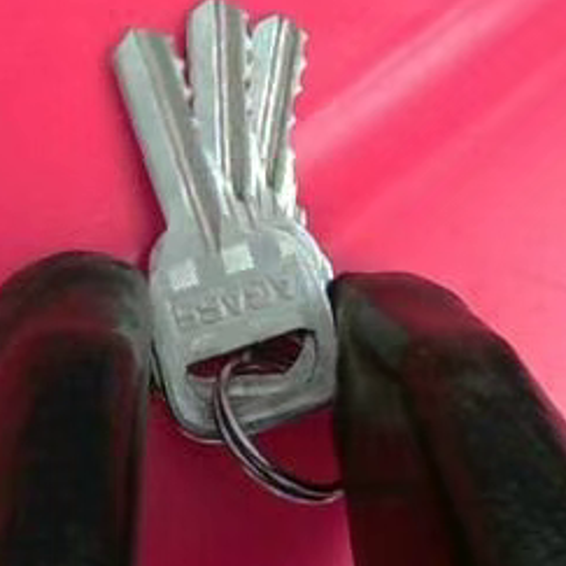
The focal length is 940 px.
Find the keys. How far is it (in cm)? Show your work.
Location: (229, 210)
Edges: (202, 3), (262, 430)
Size in the image = √((262 - 202)² + (430 - 3)²) = 431 px
Actual size ≈ 4.9 cm
Depth = focal length × actual size / size in the image = 940 × 4.9 / 431 = 10.7 cm
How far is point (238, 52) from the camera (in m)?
0.11
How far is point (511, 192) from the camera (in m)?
0.12
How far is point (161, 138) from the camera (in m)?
0.10
